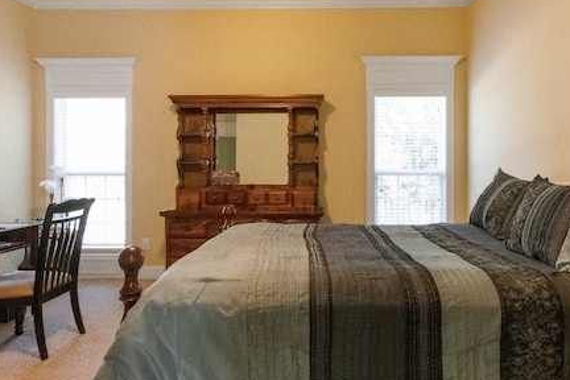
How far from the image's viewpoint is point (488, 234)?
267cm

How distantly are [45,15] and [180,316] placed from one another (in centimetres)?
448

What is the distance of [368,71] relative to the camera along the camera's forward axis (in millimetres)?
4504

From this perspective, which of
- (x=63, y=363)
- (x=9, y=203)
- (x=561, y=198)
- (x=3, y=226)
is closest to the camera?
(x=561, y=198)

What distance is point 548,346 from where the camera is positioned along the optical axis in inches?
60.7

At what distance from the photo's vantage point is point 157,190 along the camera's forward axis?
4.70 m

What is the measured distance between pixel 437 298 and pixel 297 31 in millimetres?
3653

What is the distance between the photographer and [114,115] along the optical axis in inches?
185

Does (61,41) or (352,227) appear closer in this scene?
(352,227)

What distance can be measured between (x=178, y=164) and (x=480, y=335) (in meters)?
3.60

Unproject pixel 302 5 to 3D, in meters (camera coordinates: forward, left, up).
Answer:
(4.48, -0.19, 1.98)

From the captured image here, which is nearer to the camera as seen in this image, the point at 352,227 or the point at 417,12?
the point at 352,227

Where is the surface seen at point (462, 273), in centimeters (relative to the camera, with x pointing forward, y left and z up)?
(169, -69, -32)

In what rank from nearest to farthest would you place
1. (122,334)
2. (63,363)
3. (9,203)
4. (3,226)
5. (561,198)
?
1. (122,334)
2. (561,198)
3. (63,363)
4. (3,226)
5. (9,203)

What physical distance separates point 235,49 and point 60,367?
3.30 m

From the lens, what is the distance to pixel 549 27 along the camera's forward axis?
283 cm

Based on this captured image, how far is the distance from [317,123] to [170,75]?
5.55 ft

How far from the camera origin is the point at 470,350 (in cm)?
155

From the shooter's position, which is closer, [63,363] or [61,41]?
[63,363]

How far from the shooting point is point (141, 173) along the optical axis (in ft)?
15.4

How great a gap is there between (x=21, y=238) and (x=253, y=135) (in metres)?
2.27

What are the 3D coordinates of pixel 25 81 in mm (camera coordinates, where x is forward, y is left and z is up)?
(4579, 2789, 1177)

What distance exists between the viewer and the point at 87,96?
4.68 m
